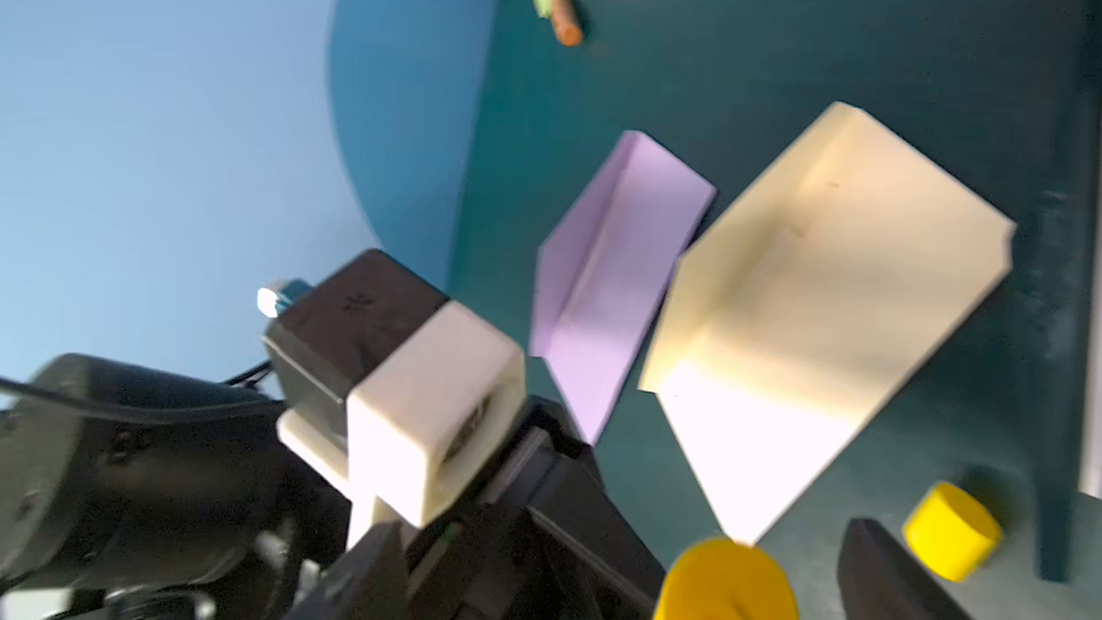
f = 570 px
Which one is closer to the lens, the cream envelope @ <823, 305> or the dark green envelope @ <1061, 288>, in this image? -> the dark green envelope
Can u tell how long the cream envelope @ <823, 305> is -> 221 millimeters
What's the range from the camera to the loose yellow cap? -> 228 millimeters
